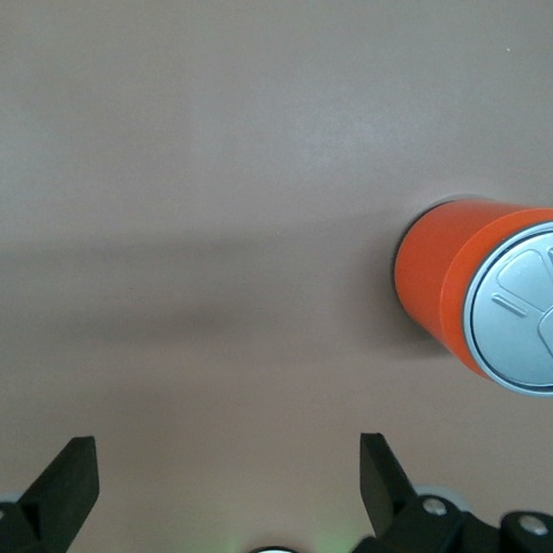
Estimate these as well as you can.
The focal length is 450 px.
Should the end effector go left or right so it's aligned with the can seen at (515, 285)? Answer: Right.
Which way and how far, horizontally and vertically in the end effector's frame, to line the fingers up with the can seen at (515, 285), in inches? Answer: 9.5 in to the right, 1.1 in up.
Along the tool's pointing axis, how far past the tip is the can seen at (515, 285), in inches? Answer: ~9.1 in.
